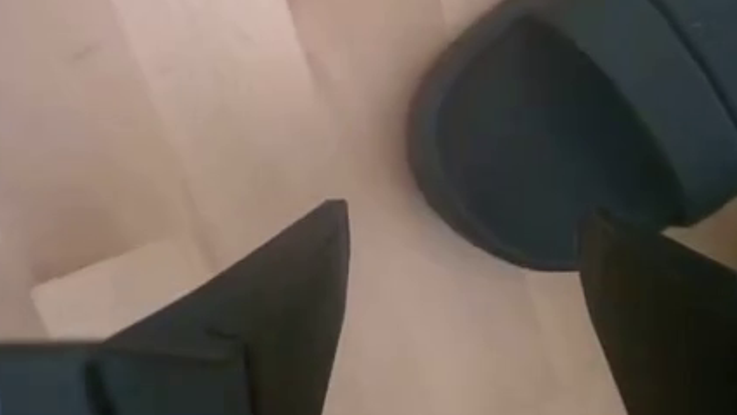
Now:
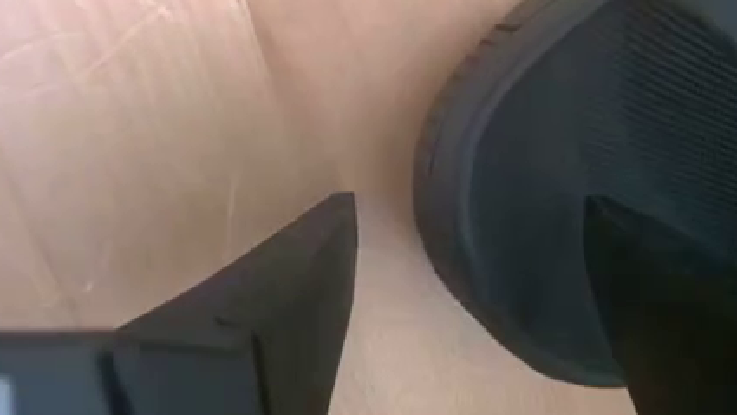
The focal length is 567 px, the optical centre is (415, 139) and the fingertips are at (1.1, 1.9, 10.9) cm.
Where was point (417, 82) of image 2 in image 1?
[403, 79]
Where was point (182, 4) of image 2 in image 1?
[263, 44]
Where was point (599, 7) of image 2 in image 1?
[506, 27]
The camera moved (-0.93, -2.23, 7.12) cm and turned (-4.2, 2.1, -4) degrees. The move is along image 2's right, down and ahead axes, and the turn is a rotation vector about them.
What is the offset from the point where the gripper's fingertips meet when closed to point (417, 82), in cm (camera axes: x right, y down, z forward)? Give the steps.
Match in image 1: (403, 79)
Lens distortion: small
Corrected for the turn = (403, 79) rotated by (4.2, -2.1, 4) degrees = (388, 35)
Shift in y = 35 - 82 = -47 px
Pixels from centre = 35 - 139 = -104 px
Depth = (focal length · move down - pixels from centre · move ahead) / shift = (567 · (-2.23) - (-104) · 7.12) / (-47) = (-1264.41 - (-740.48)) / (-47) = -523.93 / (-47) = 11.1 cm
Right of the camera = (x - centre x) · depth / focal length = (417 - 415) · 11.1 / 567 = 0.0 cm
Down from the camera = (y - centre y) · depth / focal length = (82 - 139) · 11.1 / 567 = -1.1 cm
From the fingertips = (right, down, depth) - fingertips = (0.0, -1.1, 11.1) - (1.1, 1.9, 10.9) = (-1.1, -3.0, 0.2) cm
Between the fingers? no
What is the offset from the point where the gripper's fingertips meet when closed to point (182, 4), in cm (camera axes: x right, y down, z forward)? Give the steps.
Match in image 1: (263, 44)
Lens distortion: small
Corrected for the turn = (263, 44) rotated by (4.2, -2.1, 4) degrees = (247, -12)
Shift in x = 247 - 182 = 65 px
Pixels from centre = 247 - 415 = -168 px
Depth = (focal length · move right - pixels from centre · move ahead) / shift = (567 · (-0.93) - (-168) · 7.12) / 65 = (-527.31 - (-1196.16)) / 65 = 668.85 / 65 = 10.3 cm
Right of the camera = (x - centre x) · depth / focal length = (182 - 415) · 10.3 / 567 = -4.2 cm
Down from the camera = (y - centre y) · depth / focal length = (4 - 139) · 10.3 / 567 = -2.5 cm
From the fingertips = (right, down, depth) - fingertips = (-4.2, -2.5, 10.3) - (1.1, 1.9, 10.9) = (-5.3, -4.4, -0.6) cm
Between the fingers? no
